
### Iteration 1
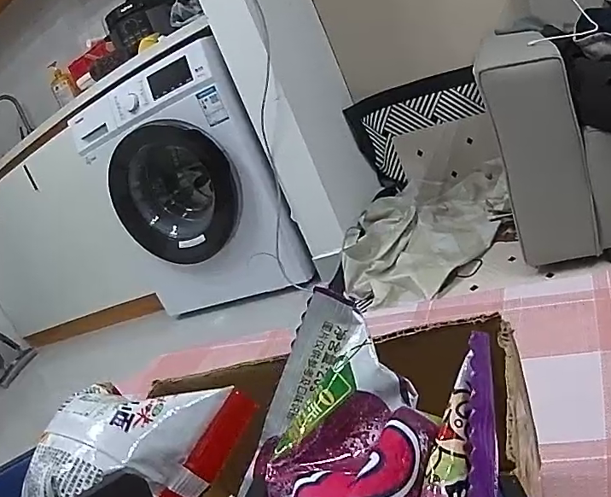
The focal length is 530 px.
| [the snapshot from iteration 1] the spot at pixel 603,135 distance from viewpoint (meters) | 1.1 |
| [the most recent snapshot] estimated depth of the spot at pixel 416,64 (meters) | 1.8 |

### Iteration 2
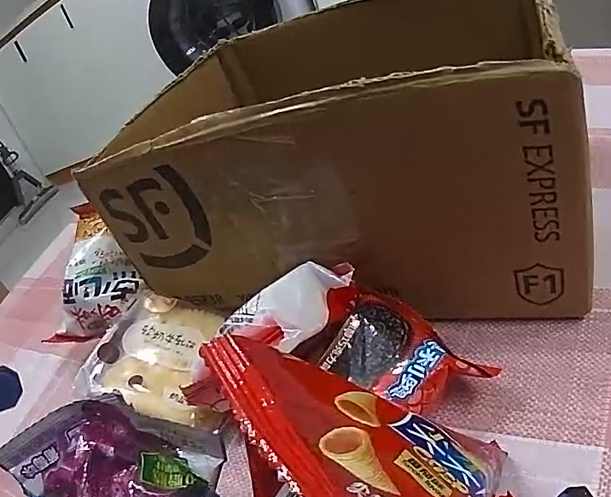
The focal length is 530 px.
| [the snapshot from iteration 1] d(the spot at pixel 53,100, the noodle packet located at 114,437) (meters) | 2.7 |

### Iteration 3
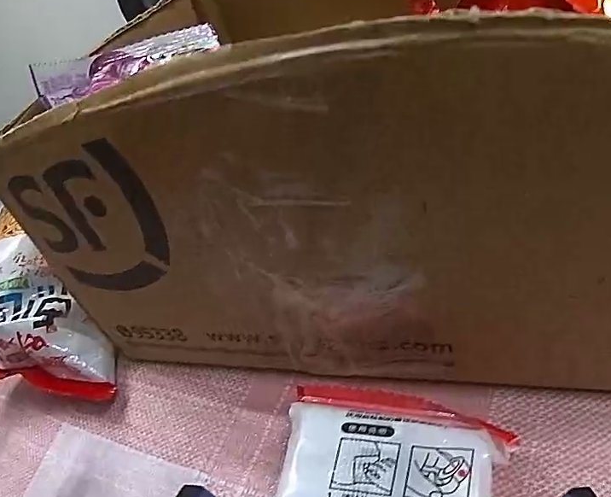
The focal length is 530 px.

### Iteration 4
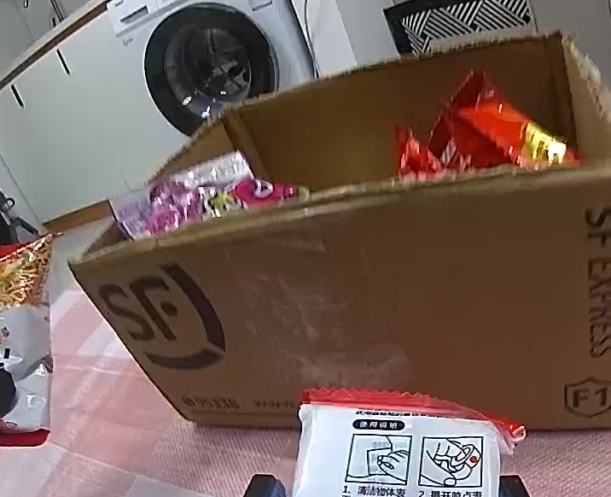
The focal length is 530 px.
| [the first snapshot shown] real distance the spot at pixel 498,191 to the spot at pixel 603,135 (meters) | 0.7 |
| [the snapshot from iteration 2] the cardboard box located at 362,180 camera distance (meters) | 0.2 |
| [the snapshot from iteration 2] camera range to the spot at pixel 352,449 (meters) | 0.1 |
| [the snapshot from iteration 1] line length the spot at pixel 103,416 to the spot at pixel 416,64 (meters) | 1.9 |
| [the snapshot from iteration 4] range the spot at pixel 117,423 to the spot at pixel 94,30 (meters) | 1.9 |
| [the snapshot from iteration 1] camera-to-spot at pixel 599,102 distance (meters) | 1.0 |
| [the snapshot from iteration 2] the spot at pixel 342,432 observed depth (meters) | 0.1 |
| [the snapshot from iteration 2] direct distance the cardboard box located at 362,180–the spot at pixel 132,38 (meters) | 2.0 |
